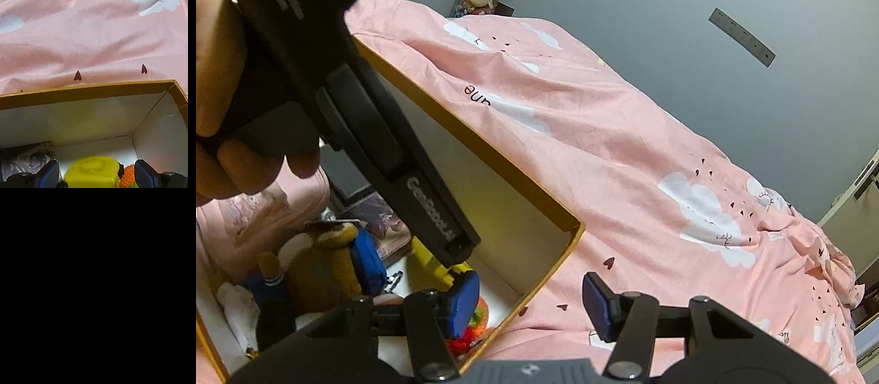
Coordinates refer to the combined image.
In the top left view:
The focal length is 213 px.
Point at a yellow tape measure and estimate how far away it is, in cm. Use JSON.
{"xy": [91, 177], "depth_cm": 19.4}
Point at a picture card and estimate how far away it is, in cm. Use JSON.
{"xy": [28, 157], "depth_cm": 20.2}
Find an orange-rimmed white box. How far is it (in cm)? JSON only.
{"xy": [39, 97], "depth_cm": 14.2}
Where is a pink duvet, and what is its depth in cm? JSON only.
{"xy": [96, 23], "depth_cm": 32.3}
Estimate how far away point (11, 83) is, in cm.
25.6
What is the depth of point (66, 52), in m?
0.279
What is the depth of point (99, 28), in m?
0.319
